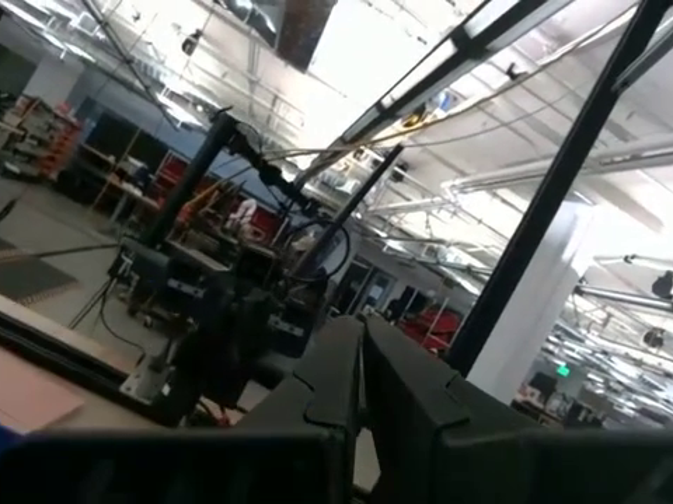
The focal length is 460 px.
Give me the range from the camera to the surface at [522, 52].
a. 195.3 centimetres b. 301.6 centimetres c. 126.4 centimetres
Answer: b
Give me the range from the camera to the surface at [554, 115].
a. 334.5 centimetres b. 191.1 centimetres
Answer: a
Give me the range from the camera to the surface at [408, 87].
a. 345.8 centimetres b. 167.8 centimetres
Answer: a
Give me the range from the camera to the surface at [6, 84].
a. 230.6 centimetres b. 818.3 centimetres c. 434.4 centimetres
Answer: c
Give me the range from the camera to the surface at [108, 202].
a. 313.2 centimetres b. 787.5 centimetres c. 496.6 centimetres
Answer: c
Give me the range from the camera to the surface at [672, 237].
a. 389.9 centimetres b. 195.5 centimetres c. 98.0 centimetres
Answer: a
